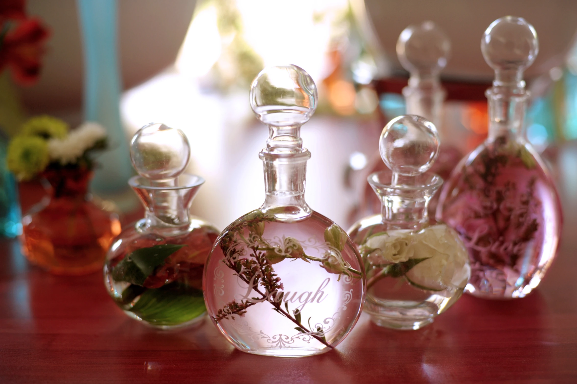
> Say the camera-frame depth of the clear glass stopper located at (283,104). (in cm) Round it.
47cm
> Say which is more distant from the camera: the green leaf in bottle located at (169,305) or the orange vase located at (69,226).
The orange vase
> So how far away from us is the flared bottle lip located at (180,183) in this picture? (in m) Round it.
0.55m
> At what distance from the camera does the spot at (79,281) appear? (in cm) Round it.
62cm
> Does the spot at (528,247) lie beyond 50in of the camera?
No
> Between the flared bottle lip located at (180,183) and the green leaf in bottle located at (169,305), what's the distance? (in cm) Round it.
8cm
